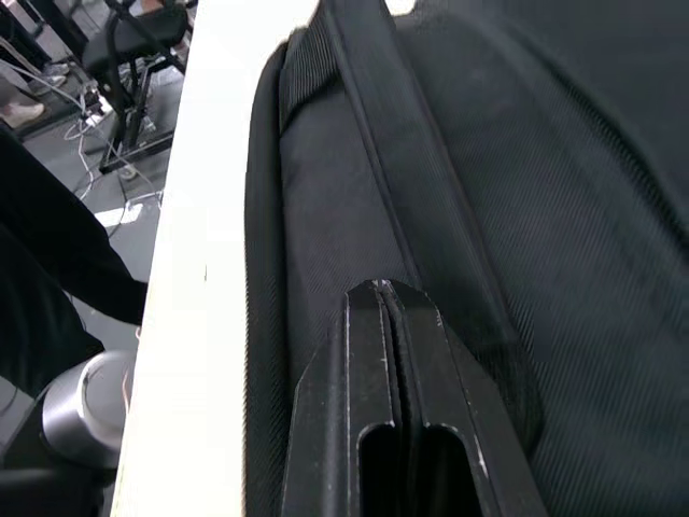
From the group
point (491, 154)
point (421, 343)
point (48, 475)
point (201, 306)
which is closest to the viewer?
point (421, 343)

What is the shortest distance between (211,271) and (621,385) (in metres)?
0.18

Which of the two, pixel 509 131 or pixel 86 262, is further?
pixel 86 262

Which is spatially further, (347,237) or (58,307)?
(58,307)

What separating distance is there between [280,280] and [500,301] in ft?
0.19

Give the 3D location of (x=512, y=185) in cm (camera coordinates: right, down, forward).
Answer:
(4.4, -1.8, 10.9)

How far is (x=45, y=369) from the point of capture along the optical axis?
2.514 ft

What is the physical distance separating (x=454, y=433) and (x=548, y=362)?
41 millimetres

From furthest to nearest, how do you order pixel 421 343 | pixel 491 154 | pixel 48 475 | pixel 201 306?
pixel 48 475
pixel 201 306
pixel 491 154
pixel 421 343

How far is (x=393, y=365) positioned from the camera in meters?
0.07

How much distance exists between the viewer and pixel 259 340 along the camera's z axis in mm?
104

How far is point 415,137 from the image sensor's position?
0.12 metres

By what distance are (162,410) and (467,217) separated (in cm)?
15.2

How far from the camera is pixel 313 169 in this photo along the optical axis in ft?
0.47

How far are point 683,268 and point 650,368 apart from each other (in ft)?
0.08

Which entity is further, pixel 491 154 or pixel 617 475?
pixel 491 154

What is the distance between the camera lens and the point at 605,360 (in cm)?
8.4

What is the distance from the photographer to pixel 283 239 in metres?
0.13

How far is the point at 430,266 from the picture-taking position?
9.7 cm

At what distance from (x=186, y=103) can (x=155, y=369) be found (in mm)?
234

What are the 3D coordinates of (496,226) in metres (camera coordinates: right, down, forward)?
(0.037, -0.007, 0.103)

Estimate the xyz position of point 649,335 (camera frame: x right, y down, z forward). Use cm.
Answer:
(6.2, 1.6, 8.4)

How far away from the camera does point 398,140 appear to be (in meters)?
0.12
